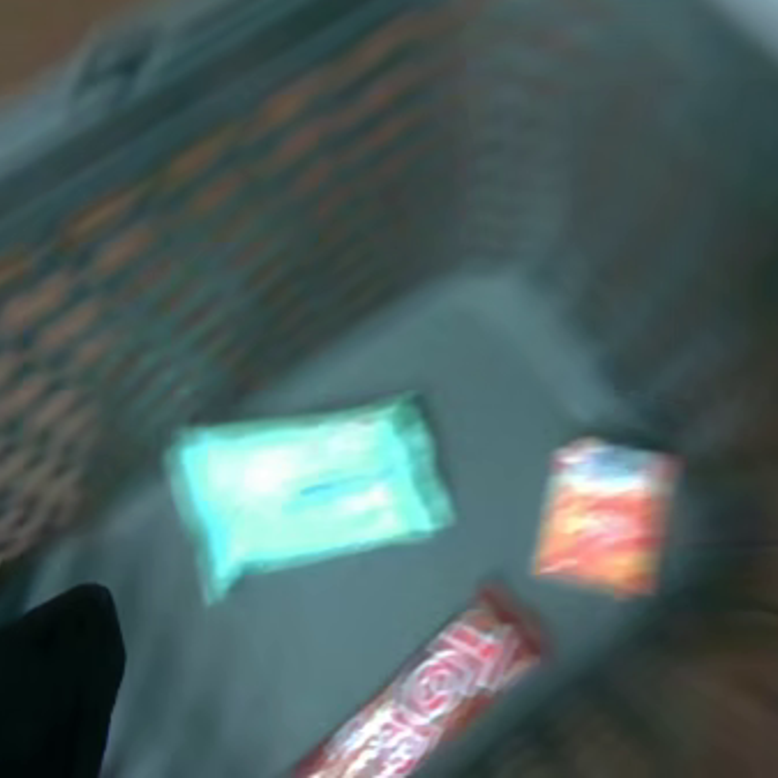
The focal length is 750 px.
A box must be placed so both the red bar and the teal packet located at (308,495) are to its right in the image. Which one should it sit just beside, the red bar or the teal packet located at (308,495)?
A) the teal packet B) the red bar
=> A
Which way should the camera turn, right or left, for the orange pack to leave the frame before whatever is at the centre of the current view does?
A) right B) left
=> B
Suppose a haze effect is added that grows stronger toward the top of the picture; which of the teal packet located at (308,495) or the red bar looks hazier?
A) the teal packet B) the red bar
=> A
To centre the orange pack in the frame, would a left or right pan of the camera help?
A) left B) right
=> B
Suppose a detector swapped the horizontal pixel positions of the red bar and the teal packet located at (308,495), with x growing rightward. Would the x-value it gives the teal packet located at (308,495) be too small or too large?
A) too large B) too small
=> A
